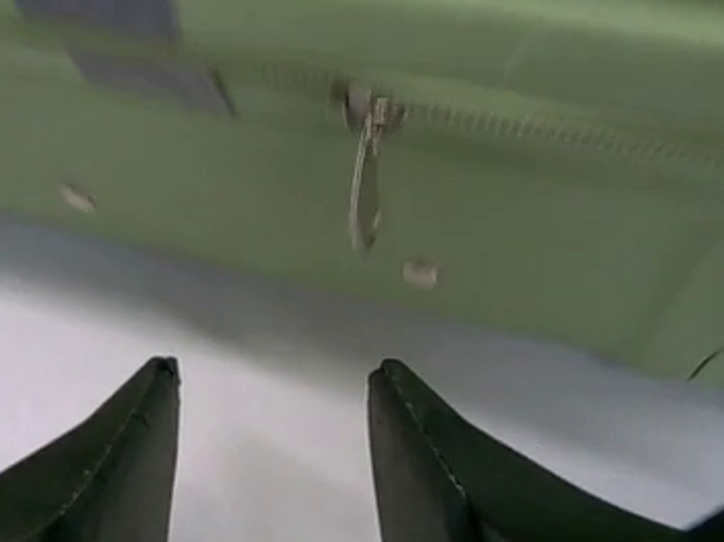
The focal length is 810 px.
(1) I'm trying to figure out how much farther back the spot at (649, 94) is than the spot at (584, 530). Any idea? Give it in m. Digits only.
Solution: 0.039
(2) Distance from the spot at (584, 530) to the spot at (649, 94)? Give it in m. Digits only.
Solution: 0.064
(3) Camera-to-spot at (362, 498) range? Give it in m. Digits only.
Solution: 0.211
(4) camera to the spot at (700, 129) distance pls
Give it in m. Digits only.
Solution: 0.117
